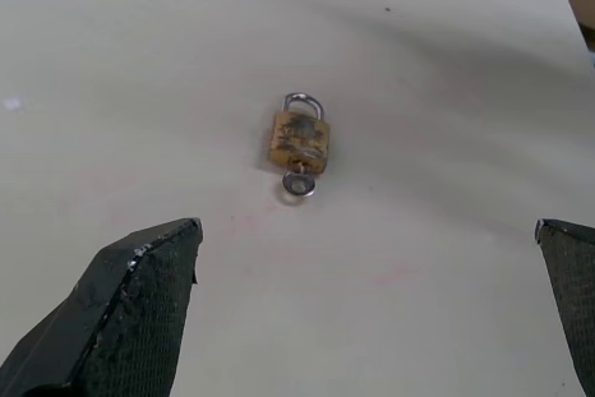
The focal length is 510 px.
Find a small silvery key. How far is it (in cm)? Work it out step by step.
Position in the image: (296, 185)
Opposite edges: (282, 185), (314, 185)
Apparent size = 314 - 282 = 32 px
Actual size ≈ 1.2 cm
Distance = focal length · actual size / apparent size = 510 · 1.2 / 32 = 19.1 cm
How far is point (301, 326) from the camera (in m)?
0.143
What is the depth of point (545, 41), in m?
0.321
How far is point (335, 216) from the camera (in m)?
0.177
